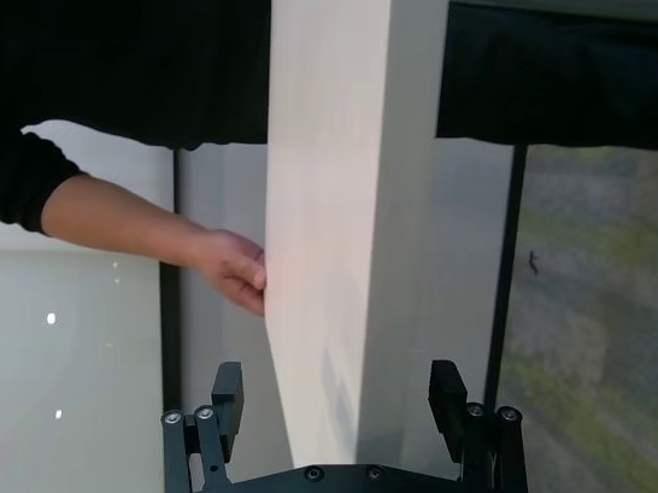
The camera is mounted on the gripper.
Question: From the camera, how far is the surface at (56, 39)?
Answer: 49.6 cm

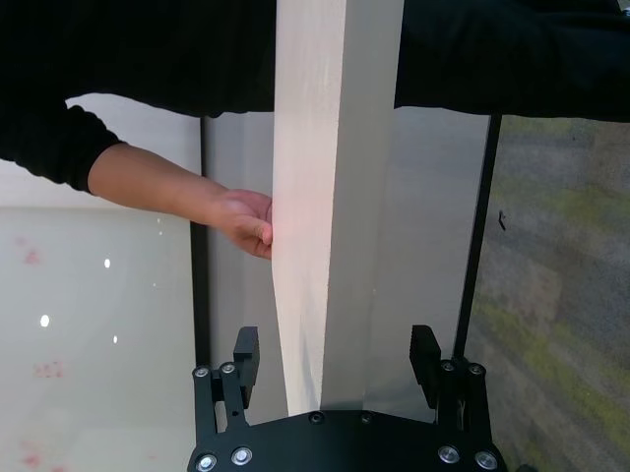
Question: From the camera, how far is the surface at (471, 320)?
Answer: 150.7 cm

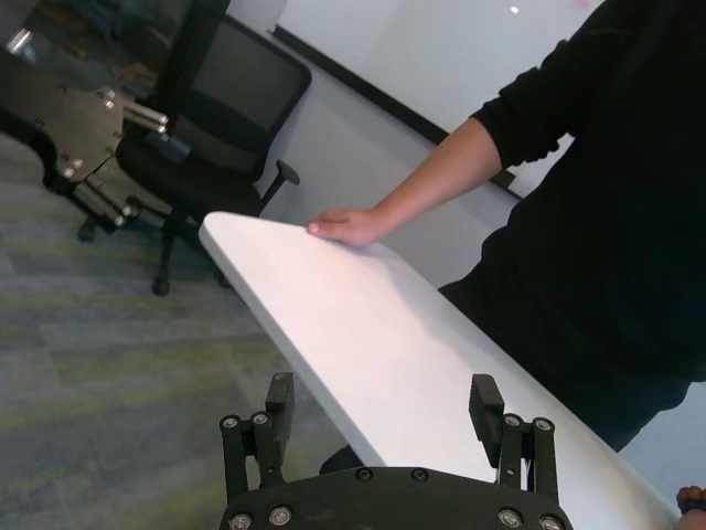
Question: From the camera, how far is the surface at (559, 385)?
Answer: 62.7 cm

